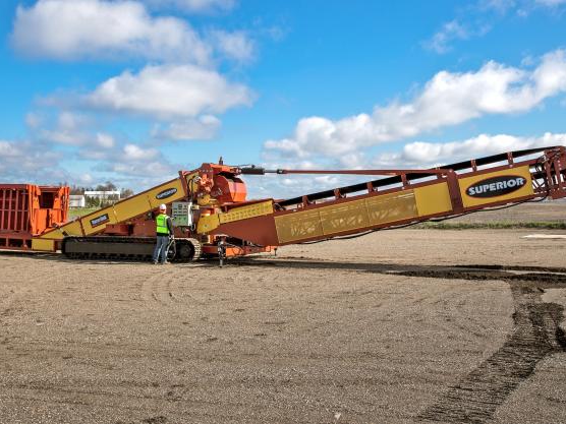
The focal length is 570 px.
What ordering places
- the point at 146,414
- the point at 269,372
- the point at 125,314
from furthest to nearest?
the point at 125,314 → the point at 269,372 → the point at 146,414

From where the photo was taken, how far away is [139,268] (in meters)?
14.0

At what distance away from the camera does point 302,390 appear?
16.0ft

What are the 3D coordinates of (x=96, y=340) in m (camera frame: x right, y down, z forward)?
(-2.19, 1.50, 6.66)

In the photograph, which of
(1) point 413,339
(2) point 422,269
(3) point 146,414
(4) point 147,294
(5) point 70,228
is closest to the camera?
(3) point 146,414

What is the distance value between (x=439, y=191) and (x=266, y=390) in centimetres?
920

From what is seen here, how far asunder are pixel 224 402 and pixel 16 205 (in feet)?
49.6

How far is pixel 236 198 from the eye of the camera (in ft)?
52.4

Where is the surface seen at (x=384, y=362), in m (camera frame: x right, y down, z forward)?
(1.01, 1.51, 5.66)

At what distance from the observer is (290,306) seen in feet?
28.9

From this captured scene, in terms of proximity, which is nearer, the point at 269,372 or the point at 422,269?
the point at 269,372

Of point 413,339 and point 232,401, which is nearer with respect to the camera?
point 232,401

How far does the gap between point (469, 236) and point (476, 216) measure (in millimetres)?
24860

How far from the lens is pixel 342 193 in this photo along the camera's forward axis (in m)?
14.2

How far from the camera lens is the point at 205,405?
456 cm

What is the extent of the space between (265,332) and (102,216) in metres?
11.1

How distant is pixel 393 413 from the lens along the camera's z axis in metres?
4.36

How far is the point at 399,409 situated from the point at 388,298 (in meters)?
5.10

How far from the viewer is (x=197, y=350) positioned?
6.19 meters

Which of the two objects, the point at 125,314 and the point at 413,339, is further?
the point at 125,314

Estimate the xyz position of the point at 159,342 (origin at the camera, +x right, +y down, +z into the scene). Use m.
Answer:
(-1.43, 1.51, 6.56)

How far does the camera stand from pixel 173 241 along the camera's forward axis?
50.9ft

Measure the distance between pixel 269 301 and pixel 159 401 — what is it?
15.4ft
